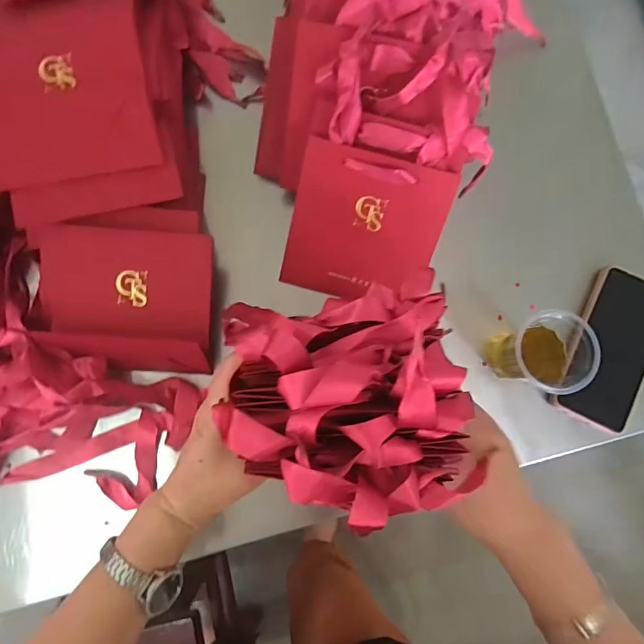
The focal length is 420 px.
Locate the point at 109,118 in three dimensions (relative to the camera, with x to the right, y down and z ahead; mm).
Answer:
(-181, -174, 368)

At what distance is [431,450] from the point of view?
0.274 metres

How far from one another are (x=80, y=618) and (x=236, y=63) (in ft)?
1.710

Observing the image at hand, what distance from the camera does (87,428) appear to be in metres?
0.399

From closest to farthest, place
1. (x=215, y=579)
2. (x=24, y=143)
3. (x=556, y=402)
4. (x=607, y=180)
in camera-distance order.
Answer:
(x=24, y=143) < (x=556, y=402) < (x=607, y=180) < (x=215, y=579)

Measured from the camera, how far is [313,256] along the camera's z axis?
42.6cm

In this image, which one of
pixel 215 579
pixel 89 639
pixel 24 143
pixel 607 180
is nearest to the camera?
pixel 89 639

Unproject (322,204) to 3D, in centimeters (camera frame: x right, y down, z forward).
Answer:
(0.0, -11.0, 40.5)

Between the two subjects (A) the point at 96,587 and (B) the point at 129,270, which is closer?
(A) the point at 96,587

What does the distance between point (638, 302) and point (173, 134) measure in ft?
1.591

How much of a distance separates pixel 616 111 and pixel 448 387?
186.4 cm

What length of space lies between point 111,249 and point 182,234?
63 millimetres

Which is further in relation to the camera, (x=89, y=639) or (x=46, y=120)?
(x=46, y=120)

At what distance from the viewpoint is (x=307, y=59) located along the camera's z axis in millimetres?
371

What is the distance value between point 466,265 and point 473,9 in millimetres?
238

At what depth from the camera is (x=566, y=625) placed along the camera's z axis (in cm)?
28.8

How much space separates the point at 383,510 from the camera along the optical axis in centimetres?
24.2

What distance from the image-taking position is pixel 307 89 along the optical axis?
383 mm

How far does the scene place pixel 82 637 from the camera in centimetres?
25.8

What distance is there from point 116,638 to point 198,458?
0.398 ft

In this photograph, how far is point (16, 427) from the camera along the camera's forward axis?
388mm

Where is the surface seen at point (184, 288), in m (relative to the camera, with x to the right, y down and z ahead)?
(-0.126, -0.030, 0.389)

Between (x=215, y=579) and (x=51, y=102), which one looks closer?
(x=51, y=102)
